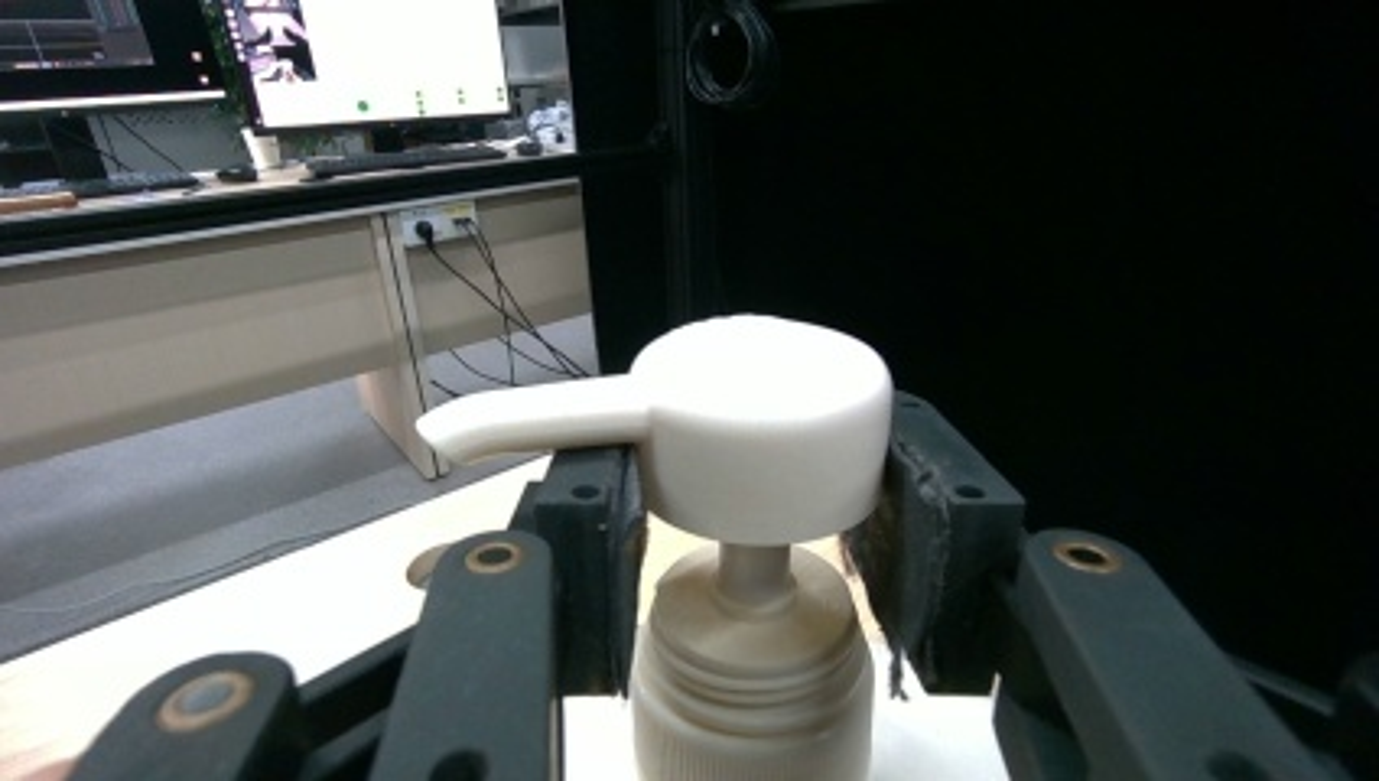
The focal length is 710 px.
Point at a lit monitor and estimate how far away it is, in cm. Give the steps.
Position in the image: (375, 56)
Edge pixels: (245, 65), (502, 65)
Size in pixels = 502 - 245 = 257 px
Real size ≈ 57.6 cm
Distance = focal length · real size / size in pixels = 710 · 57.6 / 257 = 159.1 cm
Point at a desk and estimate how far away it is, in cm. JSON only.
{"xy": [196, 307], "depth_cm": 133.5}
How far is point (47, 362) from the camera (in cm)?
121.7
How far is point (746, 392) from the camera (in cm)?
8.4
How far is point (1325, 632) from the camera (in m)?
0.86
